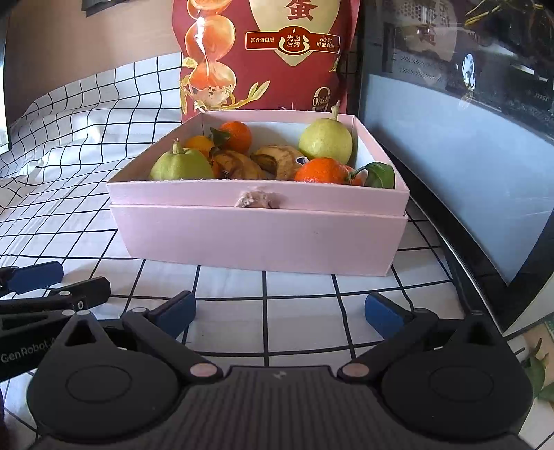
The surface at 215,340 appears at a camera distance of 13 cm.
The surface at 237,123 is more remote from the camera than the surface at 181,268 by 10 cm.
As for the surface at 217,338 and the surface at 318,107, the farther away is the surface at 318,107.
Looking through the camera, the surface at 281,118 is about 29 cm away.
